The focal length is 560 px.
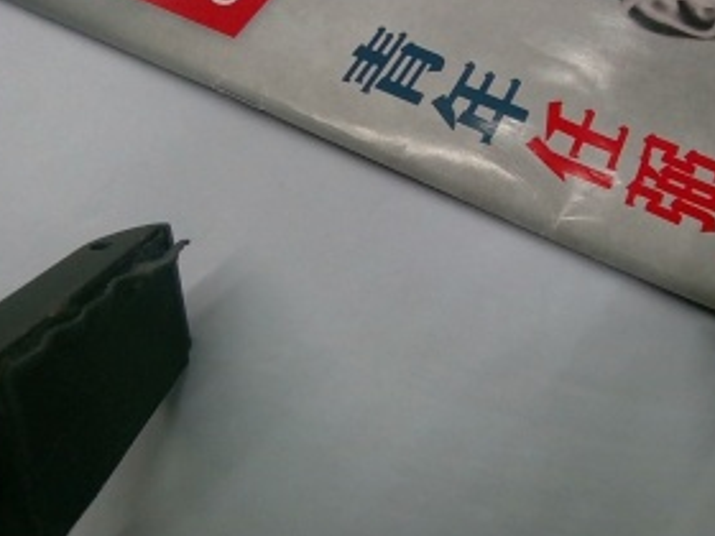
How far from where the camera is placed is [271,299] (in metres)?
0.100

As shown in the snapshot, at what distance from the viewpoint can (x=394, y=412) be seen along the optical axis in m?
0.091

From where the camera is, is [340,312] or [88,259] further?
[340,312]

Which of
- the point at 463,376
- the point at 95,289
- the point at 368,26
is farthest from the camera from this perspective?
the point at 368,26

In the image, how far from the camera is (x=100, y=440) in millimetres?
70

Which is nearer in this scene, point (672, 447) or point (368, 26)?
point (672, 447)

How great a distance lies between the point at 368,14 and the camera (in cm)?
12.1

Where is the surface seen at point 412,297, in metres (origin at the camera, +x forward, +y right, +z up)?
(0.098, 0.010, -0.005)

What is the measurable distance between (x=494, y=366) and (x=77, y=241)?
79 mm

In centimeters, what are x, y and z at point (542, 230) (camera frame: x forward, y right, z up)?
(9.9, 3.4, 0.7)

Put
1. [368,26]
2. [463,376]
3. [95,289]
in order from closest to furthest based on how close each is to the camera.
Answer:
1. [95,289]
2. [463,376]
3. [368,26]

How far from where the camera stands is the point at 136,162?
0.114 m

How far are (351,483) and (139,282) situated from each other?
0.044 m

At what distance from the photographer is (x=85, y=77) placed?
12.3 cm

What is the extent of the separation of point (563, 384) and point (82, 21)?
0.124 m

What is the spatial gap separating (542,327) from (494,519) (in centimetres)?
3.2

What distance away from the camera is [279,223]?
106mm

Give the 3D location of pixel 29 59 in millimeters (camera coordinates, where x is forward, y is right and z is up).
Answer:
(126, -70, 45)

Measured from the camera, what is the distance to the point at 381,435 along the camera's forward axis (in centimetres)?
9.0

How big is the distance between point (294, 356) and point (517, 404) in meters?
0.038

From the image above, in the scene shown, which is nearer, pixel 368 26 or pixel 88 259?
pixel 88 259

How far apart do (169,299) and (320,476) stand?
0.036 meters

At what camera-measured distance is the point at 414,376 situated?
0.305 ft
